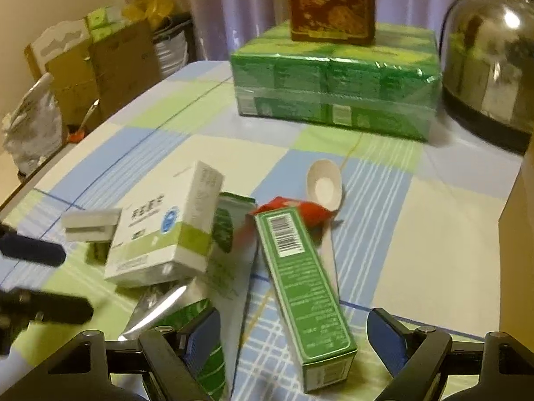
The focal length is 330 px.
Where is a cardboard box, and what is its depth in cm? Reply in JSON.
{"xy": [322, 346], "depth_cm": 16.2}
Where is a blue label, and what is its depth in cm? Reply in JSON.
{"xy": [170, 217], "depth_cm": 19.5}
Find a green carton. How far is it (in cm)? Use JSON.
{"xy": [383, 87], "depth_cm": 33.8}
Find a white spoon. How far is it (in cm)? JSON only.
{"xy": [325, 187], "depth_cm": 31.3}
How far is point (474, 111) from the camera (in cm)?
36.3
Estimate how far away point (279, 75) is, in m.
0.37
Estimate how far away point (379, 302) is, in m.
0.24
